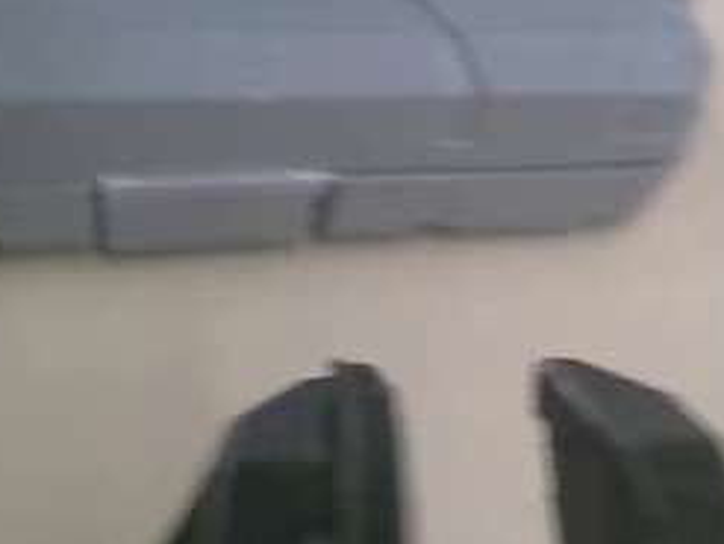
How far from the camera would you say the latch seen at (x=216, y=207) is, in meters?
0.188 meters

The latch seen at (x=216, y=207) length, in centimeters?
3.6 centimeters

